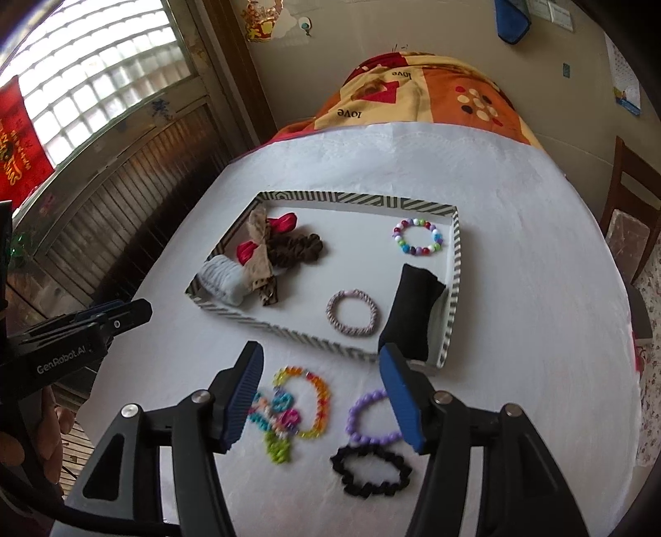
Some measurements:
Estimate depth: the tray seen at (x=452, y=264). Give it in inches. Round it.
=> 11 inches
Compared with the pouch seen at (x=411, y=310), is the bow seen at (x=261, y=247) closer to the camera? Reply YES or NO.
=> NO
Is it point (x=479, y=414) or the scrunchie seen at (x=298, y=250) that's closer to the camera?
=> point (x=479, y=414)
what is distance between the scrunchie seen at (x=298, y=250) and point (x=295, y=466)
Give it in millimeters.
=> 262 millimeters
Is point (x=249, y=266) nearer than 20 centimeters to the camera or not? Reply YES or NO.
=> NO
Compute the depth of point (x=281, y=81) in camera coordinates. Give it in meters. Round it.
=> 0.66 meters
